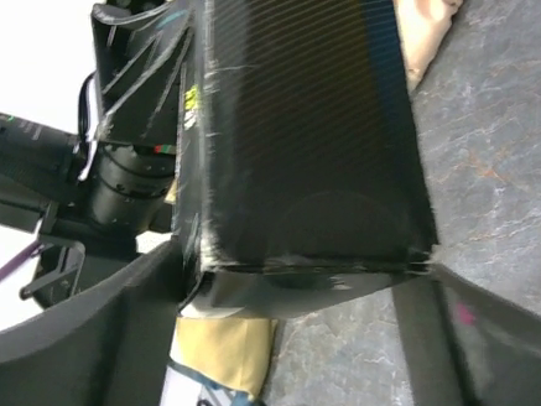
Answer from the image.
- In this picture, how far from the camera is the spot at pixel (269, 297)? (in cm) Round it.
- About 11 cm.
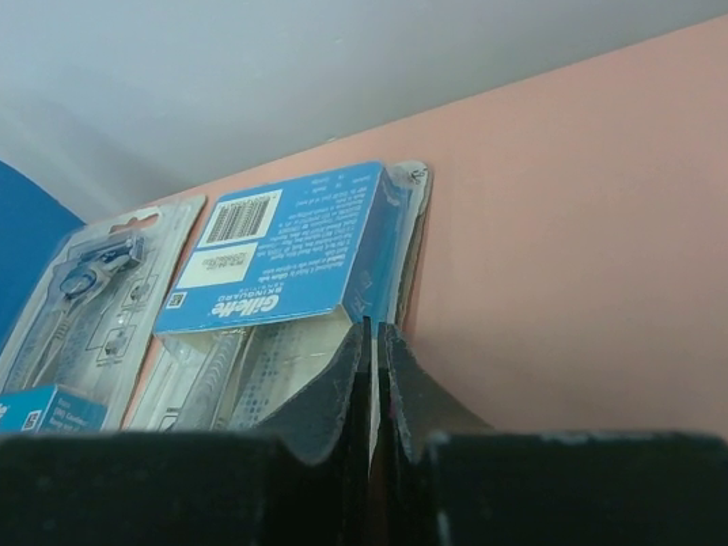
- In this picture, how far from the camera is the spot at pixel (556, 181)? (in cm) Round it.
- About 17 cm.
